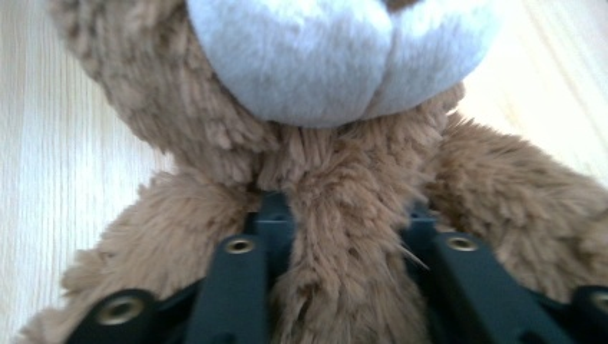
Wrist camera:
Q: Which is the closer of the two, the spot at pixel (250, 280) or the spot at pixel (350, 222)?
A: the spot at pixel (250, 280)
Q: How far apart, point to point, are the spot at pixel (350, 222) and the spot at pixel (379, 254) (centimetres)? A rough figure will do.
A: 1 cm
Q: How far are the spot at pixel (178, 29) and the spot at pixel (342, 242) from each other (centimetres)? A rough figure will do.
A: 6 cm
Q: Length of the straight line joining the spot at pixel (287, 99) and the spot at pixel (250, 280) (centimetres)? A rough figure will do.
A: 4 cm
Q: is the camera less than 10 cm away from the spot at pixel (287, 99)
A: yep
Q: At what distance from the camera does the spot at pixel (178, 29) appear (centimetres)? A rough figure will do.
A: 6 cm
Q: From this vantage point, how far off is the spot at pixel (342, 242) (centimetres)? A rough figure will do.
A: 8 cm
